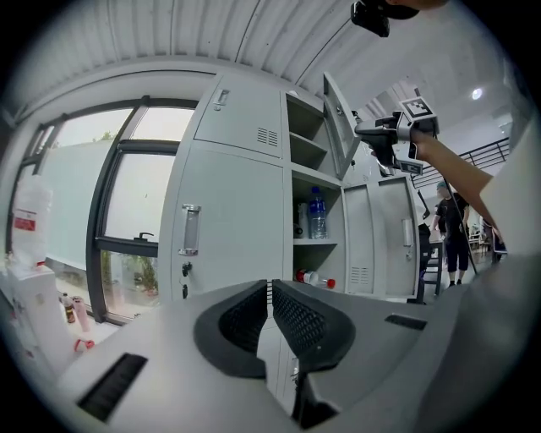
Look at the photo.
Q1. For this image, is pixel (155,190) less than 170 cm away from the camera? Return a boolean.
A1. true

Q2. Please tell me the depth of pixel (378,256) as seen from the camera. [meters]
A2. about 0.352 m

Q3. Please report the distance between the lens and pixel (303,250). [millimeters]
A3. about 690 mm

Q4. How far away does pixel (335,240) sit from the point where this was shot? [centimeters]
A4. about 48.8 cm

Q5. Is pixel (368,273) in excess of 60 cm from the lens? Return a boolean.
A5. false

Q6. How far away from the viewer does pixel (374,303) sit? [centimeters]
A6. about 5.4 cm

